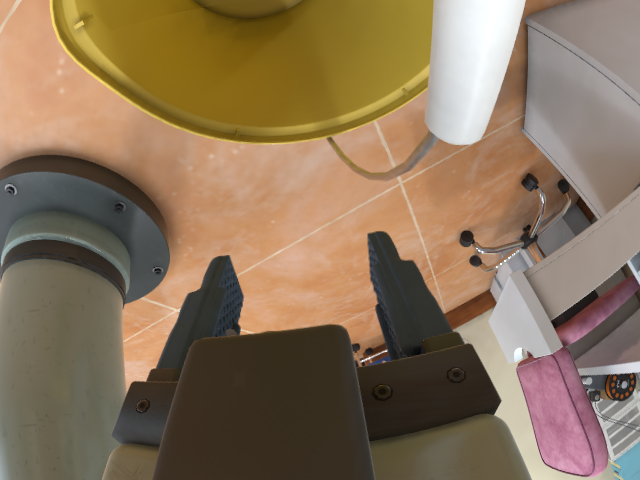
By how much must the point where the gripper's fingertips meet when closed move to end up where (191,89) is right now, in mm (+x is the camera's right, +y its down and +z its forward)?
(-88, -127, 43)

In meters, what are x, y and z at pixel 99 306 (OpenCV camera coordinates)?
(-0.365, 0.110, 0.414)

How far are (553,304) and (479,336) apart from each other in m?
2.00

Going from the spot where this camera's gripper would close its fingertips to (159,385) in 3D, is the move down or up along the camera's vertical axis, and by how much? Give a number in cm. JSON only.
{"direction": "down", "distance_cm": 2.6}

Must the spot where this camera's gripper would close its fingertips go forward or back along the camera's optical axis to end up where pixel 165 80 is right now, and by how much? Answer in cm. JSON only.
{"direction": "forward", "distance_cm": 2.4}

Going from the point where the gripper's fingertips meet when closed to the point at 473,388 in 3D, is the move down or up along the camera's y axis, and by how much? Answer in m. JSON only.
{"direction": "down", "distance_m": 0.019}

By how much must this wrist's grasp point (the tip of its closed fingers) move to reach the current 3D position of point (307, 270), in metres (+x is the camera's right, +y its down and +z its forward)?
(-0.029, 0.079, 0.779)

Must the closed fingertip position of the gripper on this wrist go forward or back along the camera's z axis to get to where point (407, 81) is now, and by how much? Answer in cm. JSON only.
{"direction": "forward", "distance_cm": 6.1}

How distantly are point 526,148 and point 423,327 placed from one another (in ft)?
3.13

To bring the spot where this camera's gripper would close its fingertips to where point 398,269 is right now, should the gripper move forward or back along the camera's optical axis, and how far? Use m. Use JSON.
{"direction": "back", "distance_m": 0.040}

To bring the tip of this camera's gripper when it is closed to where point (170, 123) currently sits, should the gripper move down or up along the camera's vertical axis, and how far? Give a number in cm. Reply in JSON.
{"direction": "up", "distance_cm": 8.9}

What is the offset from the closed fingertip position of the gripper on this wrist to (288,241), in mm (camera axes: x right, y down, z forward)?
(-71, -10, 627)

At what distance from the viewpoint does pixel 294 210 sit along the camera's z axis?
2.280 feet

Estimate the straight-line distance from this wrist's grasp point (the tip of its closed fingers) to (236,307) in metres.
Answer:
0.04

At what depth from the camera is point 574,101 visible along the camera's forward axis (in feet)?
1.39

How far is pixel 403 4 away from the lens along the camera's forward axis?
0.22 meters

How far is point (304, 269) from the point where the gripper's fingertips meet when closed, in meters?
0.77

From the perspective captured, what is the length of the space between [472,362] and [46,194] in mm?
596

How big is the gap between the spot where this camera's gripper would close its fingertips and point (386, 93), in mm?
161

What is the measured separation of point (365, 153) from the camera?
61.7 cm
